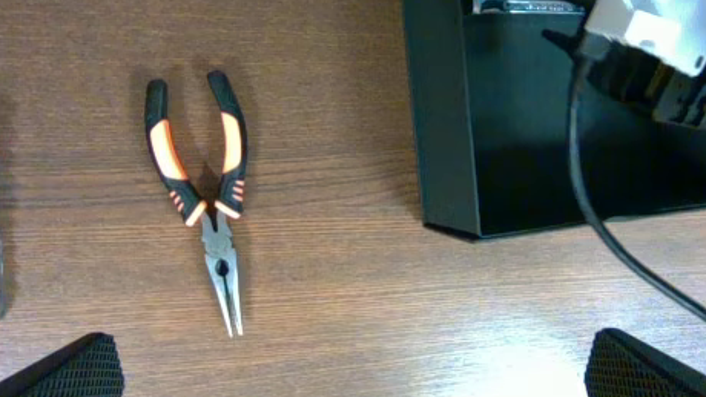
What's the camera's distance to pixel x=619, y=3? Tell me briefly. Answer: Its depth is about 7.5 inches.
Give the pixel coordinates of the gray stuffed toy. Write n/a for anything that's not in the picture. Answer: n/a
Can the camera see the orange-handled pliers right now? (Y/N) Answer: Y
